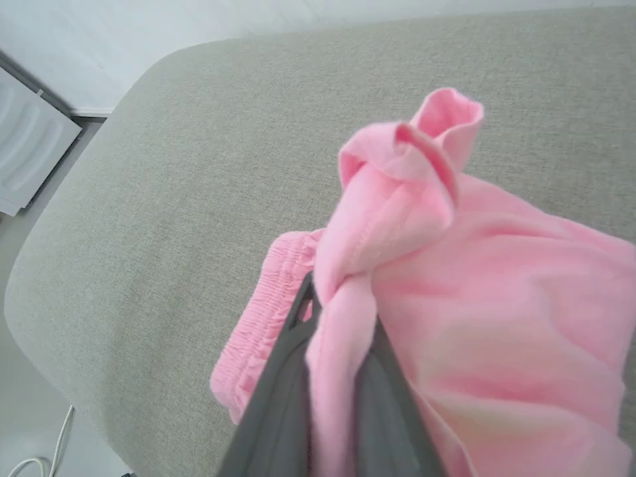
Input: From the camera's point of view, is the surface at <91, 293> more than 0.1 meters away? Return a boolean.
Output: true
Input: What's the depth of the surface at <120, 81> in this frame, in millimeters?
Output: 1058 millimeters
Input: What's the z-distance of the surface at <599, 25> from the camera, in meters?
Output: 0.236 meters
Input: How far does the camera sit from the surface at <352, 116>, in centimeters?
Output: 27.8 centimeters
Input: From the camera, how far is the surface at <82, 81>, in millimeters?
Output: 1183 millimeters
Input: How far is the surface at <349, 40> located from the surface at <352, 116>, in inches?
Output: 5.4 inches
